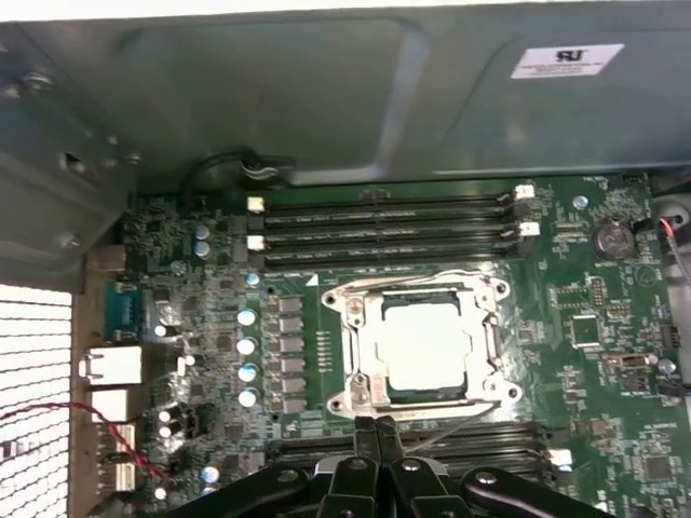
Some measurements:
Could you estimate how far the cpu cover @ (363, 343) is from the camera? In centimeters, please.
22.3 centimeters
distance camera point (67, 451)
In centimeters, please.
18.3 centimeters
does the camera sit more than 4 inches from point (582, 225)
Yes
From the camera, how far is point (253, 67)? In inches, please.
5.4 inches
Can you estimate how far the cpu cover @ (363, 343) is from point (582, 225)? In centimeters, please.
14.3 centimeters
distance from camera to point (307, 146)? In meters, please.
0.201 meters
